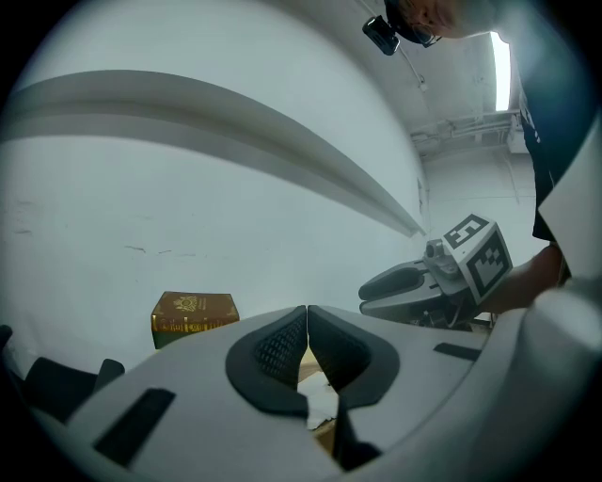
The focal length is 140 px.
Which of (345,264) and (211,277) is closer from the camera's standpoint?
(211,277)

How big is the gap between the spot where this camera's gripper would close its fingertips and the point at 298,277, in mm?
557

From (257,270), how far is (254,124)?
56.0 cm

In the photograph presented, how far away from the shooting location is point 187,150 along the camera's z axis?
348 mm

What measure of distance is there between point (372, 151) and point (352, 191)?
0.973 ft

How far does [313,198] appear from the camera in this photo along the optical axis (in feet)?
2.27

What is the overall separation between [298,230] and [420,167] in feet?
10.35

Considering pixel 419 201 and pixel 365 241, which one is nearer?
pixel 365 241

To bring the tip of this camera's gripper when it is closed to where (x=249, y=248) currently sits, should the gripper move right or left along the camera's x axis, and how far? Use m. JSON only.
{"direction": "left", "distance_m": 0.207}

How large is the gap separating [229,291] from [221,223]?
244 mm

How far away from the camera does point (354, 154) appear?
0.63 metres

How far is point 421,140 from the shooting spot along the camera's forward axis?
73.80 inches

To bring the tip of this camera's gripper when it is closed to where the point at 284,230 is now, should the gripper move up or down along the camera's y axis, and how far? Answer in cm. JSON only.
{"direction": "up", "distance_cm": 9.2}

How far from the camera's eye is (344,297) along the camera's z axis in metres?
0.89

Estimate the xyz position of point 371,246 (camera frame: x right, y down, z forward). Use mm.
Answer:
(544, 56, 1078)

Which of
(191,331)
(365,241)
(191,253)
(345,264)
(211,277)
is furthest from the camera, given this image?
(365,241)

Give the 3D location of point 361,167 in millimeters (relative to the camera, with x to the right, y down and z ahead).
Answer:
(309, -383, 676)

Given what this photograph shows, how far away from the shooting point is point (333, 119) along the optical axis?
54.1 cm

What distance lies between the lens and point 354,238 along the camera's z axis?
92.0cm

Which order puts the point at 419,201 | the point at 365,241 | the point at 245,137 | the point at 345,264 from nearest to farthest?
the point at 245,137 < the point at 345,264 < the point at 365,241 < the point at 419,201

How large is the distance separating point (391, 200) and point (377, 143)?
1.541ft

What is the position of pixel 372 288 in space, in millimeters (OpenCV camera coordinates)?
(113, 81, 214)

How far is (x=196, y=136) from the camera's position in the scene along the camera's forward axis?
35.6cm

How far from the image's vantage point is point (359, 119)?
0.70m

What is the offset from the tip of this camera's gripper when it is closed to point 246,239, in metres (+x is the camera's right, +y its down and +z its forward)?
(-0.215, -0.052, 0.391)

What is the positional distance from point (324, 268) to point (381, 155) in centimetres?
89.5

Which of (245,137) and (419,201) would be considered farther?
(419,201)
